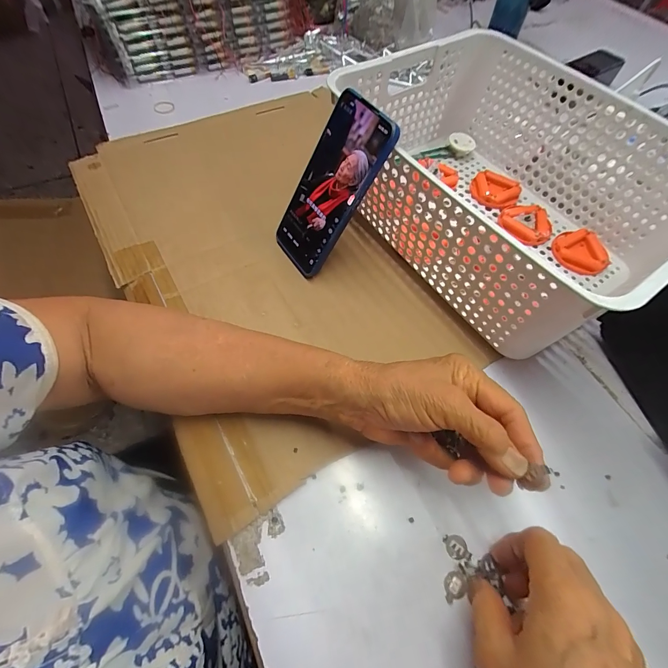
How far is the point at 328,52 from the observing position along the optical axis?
61.5cm

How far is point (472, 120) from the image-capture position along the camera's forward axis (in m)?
0.49

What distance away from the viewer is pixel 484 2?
827 mm

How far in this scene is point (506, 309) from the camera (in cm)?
29.4

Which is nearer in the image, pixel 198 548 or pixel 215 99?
pixel 198 548

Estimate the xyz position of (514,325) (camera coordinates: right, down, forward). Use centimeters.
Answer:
(16.1, -0.7, 29.8)

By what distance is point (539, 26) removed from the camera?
0.76m

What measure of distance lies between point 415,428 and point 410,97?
41.5 cm

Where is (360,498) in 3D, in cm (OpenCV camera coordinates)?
(2.1, 13.3, 27.1)

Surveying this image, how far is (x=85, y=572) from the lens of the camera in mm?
203

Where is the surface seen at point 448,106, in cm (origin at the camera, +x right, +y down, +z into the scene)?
(16.1, -31.8, 46.8)

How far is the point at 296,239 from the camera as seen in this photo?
1.218ft

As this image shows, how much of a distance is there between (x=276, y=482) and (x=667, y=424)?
360mm

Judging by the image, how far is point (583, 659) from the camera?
156mm

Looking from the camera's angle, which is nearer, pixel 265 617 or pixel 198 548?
pixel 265 617

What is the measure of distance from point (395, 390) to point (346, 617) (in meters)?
0.17

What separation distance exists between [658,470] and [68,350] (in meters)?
0.50

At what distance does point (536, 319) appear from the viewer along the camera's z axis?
0.896 ft

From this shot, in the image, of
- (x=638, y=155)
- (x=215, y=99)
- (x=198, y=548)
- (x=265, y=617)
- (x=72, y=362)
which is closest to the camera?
(x=265, y=617)

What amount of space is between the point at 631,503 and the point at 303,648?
11.15 inches

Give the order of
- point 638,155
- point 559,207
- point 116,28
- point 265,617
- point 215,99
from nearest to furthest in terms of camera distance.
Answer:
point 265,617, point 638,155, point 559,207, point 116,28, point 215,99

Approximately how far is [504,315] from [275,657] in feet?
1.02

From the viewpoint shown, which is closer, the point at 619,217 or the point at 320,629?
the point at 320,629
